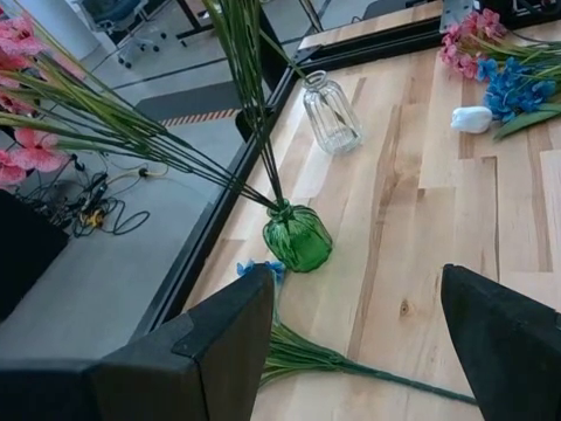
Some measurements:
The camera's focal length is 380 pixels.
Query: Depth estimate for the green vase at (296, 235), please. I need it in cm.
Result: 40.9 cm.
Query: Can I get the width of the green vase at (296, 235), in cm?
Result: 6.2 cm.
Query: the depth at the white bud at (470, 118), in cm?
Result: 46.1 cm.
